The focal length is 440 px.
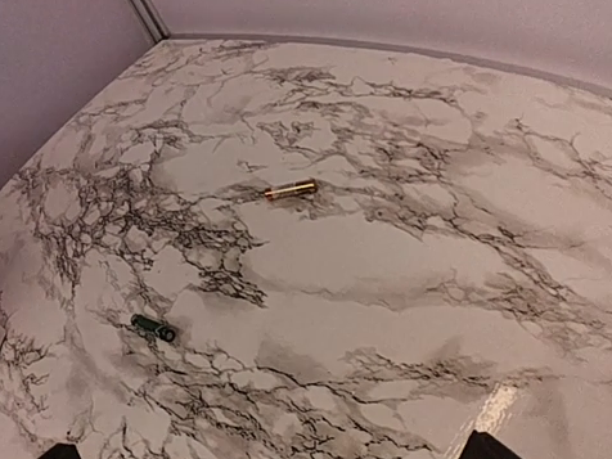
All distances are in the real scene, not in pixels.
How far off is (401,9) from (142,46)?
1.810ft

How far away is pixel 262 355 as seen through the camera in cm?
28.5

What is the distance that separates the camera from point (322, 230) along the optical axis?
338mm

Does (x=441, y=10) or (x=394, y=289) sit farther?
(x=441, y=10)

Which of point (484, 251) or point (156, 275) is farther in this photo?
point (156, 275)

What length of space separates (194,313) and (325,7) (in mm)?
421

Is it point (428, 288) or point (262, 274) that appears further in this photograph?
point (262, 274)

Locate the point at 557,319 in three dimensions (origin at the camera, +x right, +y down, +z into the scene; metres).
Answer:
(0.155, 0.053, 0.239)

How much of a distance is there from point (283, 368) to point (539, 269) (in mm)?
179

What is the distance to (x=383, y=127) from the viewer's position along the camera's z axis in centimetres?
39.2

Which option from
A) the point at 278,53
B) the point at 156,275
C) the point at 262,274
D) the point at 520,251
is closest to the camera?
the point at 520,251

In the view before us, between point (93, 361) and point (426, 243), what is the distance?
275 mm

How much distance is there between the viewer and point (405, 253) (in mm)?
302

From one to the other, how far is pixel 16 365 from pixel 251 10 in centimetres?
56.8

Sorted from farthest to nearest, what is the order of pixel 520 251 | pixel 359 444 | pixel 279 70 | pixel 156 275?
pixel 279 70 → pixel 156 275 → pixel 520 251 → pixel 359 444

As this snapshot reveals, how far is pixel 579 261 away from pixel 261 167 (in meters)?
0.279

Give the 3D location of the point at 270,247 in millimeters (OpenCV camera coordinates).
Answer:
(-27, 14, 343)

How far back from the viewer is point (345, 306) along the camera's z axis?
291mm

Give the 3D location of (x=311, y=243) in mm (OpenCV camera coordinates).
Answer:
(4, 11, 334)

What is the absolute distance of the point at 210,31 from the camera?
712 mm

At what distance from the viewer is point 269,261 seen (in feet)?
1.095

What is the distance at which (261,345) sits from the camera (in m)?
0.290

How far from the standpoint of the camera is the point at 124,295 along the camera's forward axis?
359 mm
